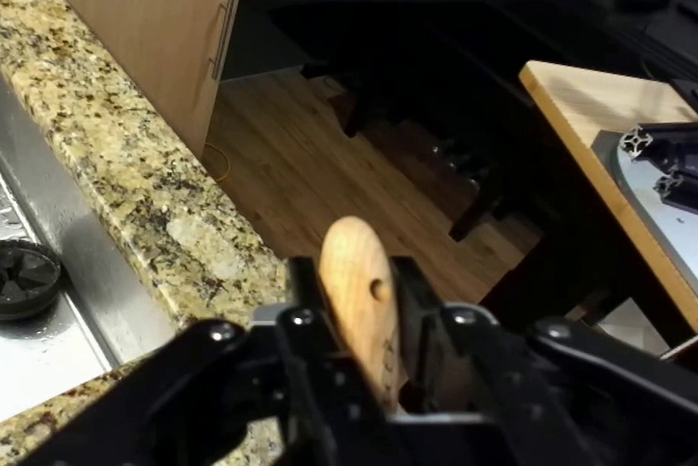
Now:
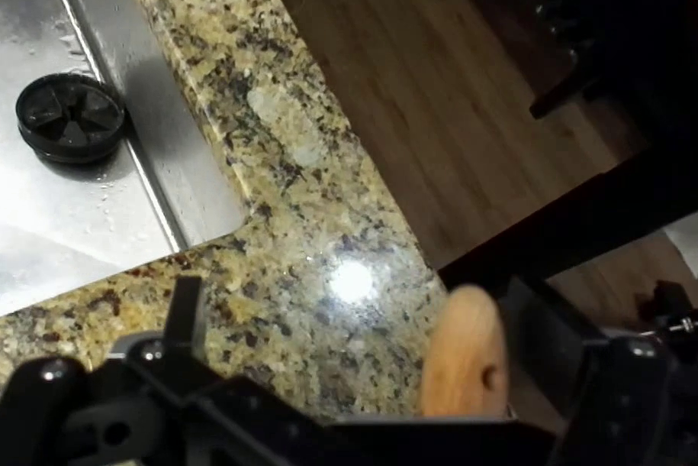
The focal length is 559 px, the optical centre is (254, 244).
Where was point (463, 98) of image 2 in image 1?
[388, 231]
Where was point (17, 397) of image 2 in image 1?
on the gripper
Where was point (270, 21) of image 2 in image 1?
[181, 166]
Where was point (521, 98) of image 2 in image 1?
[439, 225]
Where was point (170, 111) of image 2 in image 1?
[100, 254]
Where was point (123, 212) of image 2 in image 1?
[64, 361]
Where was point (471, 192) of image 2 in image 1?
hidden
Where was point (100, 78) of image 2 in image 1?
[36, 240]
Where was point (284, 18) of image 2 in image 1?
[193, 163]
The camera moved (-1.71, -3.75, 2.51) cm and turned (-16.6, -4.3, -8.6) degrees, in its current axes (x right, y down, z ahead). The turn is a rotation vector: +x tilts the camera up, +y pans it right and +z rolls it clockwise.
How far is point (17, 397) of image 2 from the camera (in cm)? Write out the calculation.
Same point in image 1: it moves with the camera, so can't triangulate
Depth by eye ≈ 10.0 cm
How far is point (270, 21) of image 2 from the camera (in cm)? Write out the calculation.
Same point in image 1: (181, 166)
Lens distortion: small
Corrected for the turn = (181, 166) rotated by (16.6, 4.3, 8.6) degrees = (245, -18)
Shift in y = -18 - 21 = -39 px
Pixels from centre = -18 - 244 = -262 px
Depth = (focal length × move down - pixels from centre × move ahead) / shift = (559 × (-3.75) - (-262) × 2.51) / (-39) = (-2096.25 - (-657.62)) / (-39) = -1438.63 / (-39) = 36.9 cm
